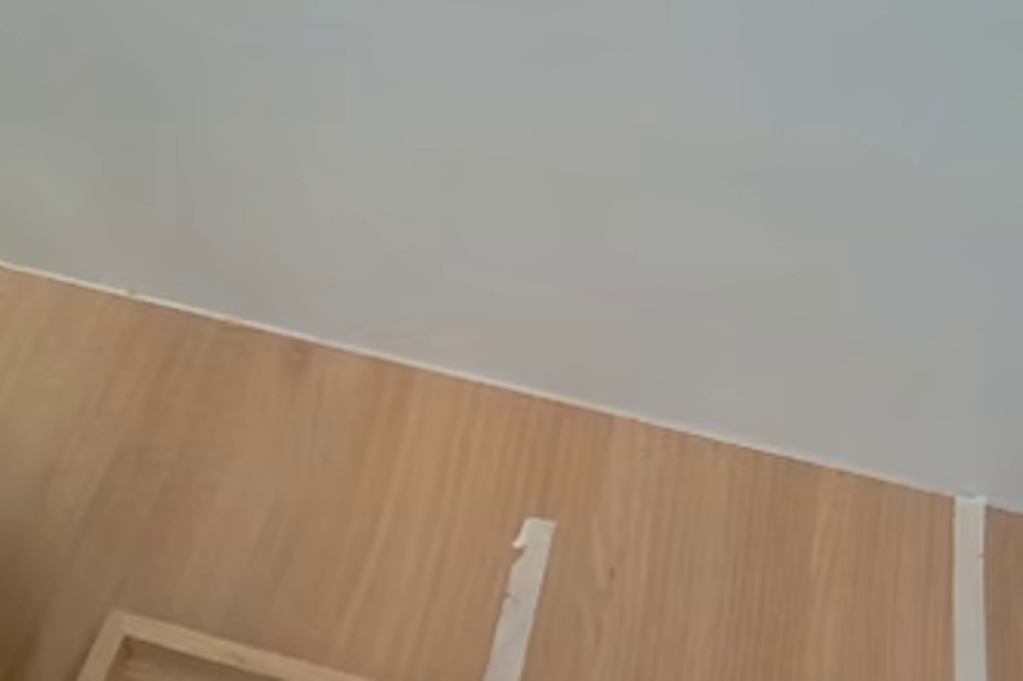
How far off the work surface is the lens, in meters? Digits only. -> 0.380
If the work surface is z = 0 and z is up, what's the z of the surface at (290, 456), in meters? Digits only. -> 0.000
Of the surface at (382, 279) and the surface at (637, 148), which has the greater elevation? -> surface at (637, 148)
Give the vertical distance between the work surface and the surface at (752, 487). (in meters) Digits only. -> 0.000
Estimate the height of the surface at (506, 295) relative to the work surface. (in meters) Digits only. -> 0.051
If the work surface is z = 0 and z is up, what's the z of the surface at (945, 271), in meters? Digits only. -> 0.110
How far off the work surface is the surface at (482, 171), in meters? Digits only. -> 0.108
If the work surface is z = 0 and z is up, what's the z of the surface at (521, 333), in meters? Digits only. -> 0.033
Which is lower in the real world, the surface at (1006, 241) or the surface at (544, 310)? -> surface at (544, 310)
